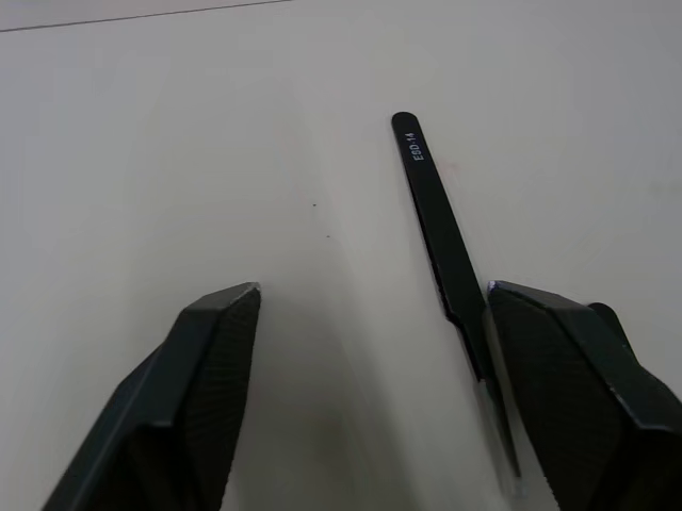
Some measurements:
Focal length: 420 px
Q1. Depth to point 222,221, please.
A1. 10.8 cm

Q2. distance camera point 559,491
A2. 6.8 cm

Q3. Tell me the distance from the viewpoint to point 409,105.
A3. 13.0 cm

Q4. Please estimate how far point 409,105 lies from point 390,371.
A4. 8.1 cm

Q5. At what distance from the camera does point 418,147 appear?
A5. 12.1 cm

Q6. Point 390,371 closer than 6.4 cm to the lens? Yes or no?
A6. no

